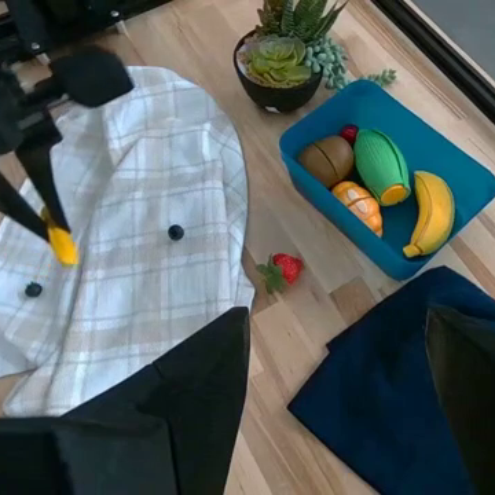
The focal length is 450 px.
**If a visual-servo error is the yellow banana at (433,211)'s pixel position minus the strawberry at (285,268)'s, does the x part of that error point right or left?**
Right.

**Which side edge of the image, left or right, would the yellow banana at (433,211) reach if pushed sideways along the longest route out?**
Left.

